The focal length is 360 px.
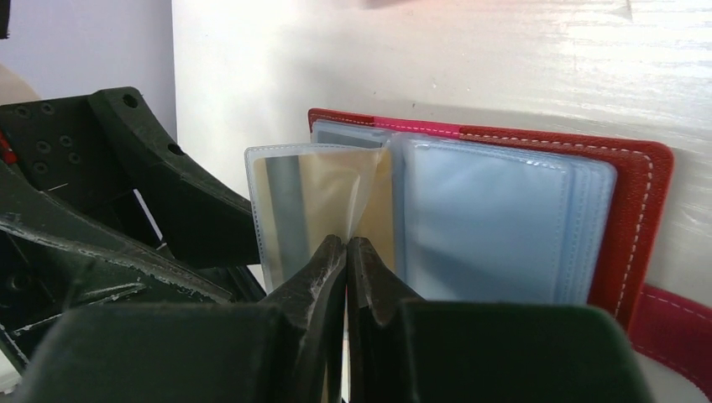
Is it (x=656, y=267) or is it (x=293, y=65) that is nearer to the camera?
(x=656, y=267)

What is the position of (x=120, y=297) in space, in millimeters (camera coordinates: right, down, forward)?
(-87, 36, 133)

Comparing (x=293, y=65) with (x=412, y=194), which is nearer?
(x=412, y=194)

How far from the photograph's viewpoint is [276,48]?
265 mm

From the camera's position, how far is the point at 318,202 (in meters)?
0.15

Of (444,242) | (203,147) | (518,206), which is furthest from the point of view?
(203,147)

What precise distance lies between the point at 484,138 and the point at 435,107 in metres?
0.03

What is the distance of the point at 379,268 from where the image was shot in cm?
10.4

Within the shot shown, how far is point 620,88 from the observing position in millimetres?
102

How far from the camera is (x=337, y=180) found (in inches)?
5.72

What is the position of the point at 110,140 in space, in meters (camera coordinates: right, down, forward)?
(-0.119, -0.029, 0.176)

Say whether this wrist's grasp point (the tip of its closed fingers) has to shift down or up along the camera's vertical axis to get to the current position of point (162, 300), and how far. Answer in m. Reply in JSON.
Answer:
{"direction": "down", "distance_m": 0.018}

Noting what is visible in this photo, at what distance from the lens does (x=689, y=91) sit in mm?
91

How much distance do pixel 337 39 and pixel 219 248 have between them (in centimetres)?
13.2

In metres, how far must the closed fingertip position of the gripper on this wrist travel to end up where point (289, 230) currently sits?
0.03

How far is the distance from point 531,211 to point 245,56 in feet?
0.91

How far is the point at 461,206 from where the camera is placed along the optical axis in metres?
0.13

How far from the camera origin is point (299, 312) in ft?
0.23

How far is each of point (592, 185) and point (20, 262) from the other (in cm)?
20.0

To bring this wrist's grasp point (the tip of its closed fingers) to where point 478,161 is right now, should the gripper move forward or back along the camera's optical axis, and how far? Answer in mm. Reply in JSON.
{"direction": "back", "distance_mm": 22}

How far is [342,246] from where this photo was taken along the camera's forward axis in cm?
13.9

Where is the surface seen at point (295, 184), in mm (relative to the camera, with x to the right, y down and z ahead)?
(-23, -6, 147)

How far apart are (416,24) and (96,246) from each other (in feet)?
0.50

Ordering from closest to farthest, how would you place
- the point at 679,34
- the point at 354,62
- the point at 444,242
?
the point at 679,34 < the point at 444,242 < the point at 354,62

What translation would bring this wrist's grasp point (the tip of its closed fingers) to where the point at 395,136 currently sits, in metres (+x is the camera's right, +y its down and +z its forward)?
(0.021, -0.046, 0.012)

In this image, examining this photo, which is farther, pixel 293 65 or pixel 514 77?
pixel 293 65

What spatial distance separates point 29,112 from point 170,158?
0.191ft
